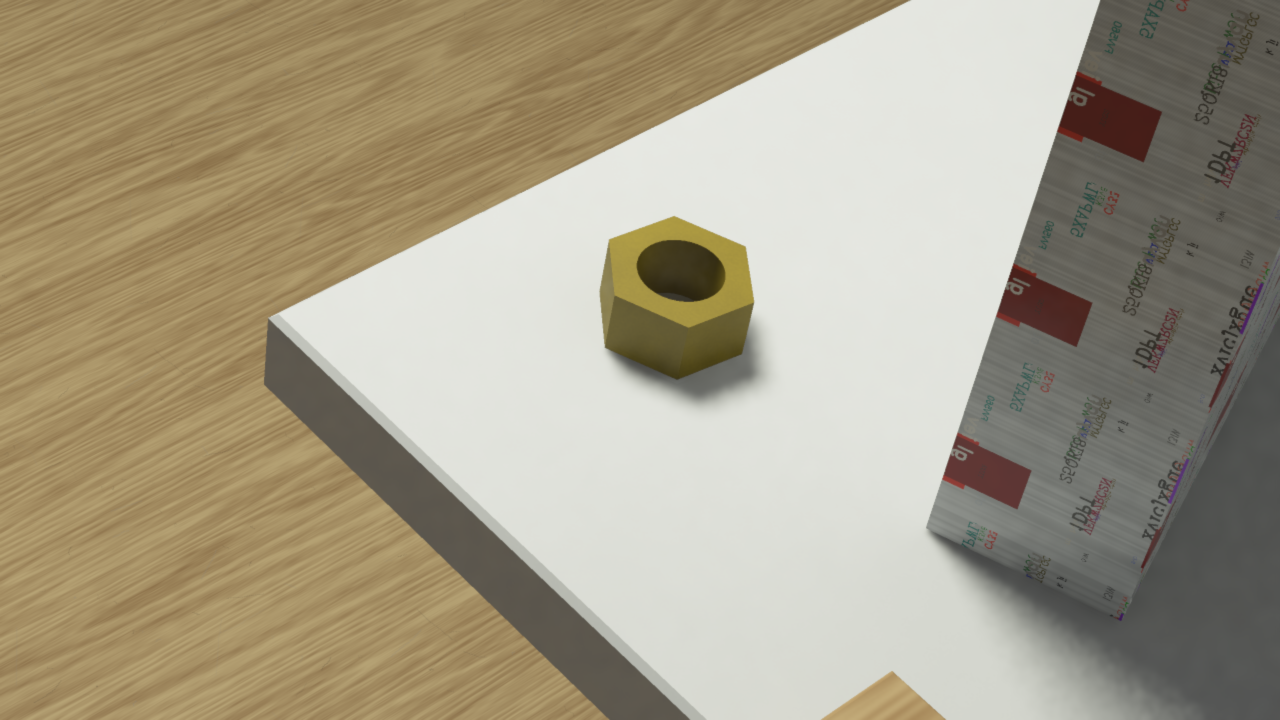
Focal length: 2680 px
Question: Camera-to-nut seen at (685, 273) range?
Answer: roughly 75.0 cm

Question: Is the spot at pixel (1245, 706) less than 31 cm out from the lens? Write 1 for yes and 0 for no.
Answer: 0

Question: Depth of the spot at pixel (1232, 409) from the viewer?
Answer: roughly 75.5 cm

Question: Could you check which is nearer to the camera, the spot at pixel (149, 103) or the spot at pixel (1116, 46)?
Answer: the spot at pixel (1116, 46)

